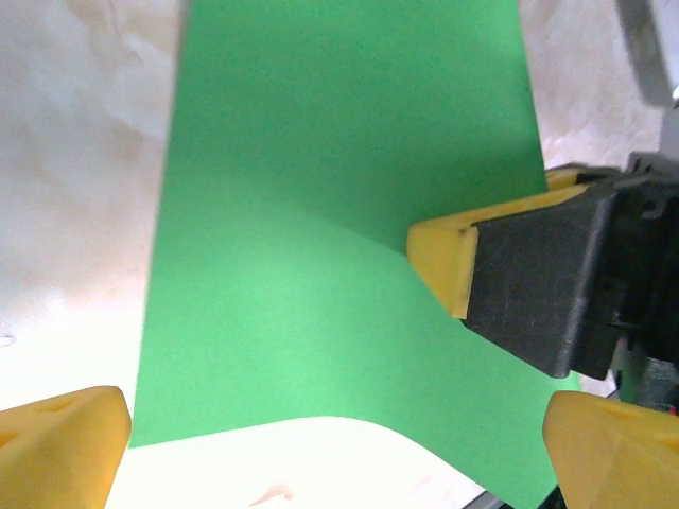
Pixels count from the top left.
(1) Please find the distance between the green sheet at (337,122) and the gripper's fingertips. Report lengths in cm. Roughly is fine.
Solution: Roughly 12 centimetres.
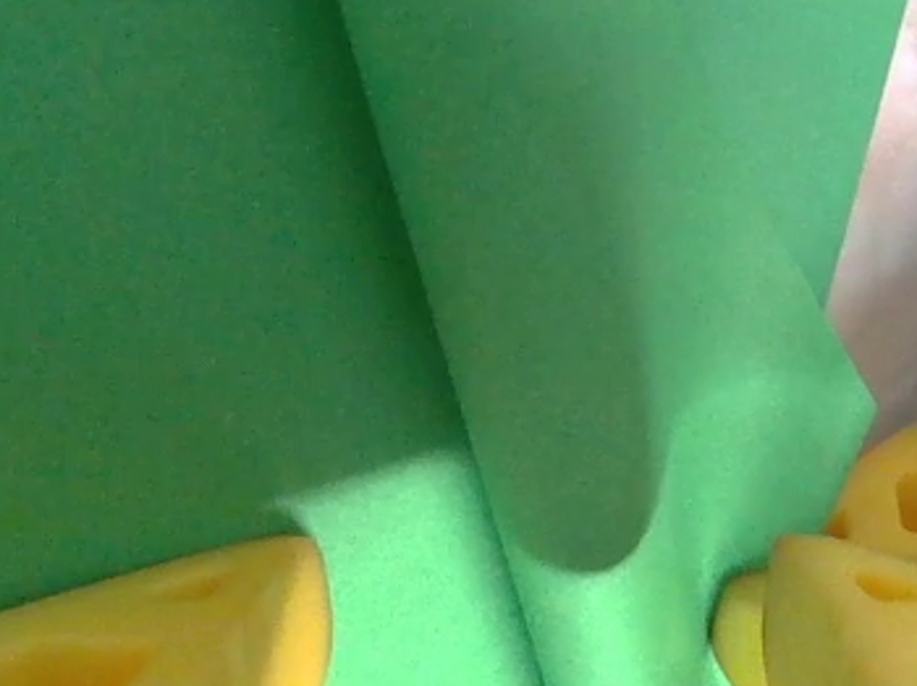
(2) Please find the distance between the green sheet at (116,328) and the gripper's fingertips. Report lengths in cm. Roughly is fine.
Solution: Roughly 4 centimetres.
